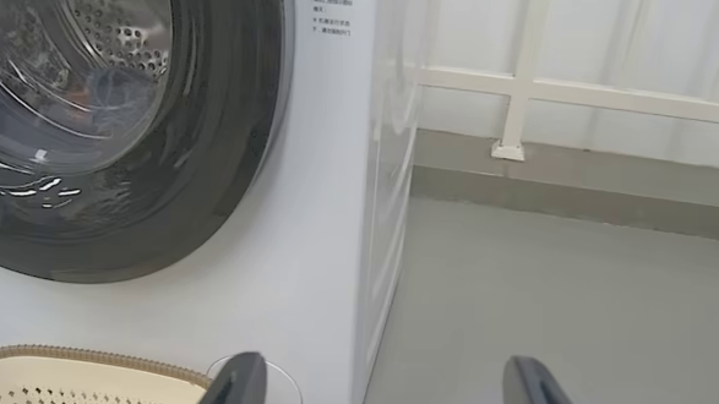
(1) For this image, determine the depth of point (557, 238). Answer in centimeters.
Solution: 113.7
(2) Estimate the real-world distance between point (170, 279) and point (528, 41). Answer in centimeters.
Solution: 90.0
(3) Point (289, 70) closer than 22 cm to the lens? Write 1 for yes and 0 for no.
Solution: 0
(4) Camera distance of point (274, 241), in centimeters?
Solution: 52.5
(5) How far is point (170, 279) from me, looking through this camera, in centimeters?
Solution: 56.5
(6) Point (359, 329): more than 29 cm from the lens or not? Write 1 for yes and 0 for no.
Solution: 1
